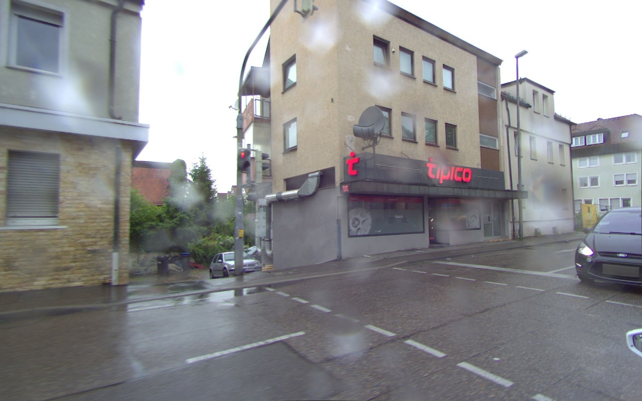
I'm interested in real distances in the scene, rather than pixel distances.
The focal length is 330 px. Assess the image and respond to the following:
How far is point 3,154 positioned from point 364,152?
8.98 m

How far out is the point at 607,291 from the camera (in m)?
6.16

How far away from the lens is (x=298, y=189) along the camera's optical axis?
43.4 ft

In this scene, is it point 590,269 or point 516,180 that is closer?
point 590,269

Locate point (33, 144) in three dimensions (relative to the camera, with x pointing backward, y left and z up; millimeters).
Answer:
(-6784, 5968, 1165)

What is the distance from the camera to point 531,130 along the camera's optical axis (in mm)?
20338

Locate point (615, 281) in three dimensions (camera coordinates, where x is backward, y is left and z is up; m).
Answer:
(-6.20, -5.50, -1.42)

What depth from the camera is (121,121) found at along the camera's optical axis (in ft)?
24.3

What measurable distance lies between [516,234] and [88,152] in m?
19.5

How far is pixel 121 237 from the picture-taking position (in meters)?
7.58

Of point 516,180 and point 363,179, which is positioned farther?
point 516,180

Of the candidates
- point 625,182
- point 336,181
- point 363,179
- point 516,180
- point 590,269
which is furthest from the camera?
point 625,182

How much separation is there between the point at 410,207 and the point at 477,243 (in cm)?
374

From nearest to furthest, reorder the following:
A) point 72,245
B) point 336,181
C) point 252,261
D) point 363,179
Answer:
point 72,245 → point 363,179 → point 336,181 → point 252,261

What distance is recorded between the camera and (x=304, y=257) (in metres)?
13.3

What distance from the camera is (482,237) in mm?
17242

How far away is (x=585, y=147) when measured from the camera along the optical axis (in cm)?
4583

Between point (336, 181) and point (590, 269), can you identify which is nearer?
point (590, 269)

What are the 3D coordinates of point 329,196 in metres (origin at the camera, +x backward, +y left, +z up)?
(-11.98, -0.23, 0.21)

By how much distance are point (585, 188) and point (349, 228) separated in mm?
49593

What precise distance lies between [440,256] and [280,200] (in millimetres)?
7267

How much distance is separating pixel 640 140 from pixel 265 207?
4998cm

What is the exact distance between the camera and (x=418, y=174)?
40.8 feet
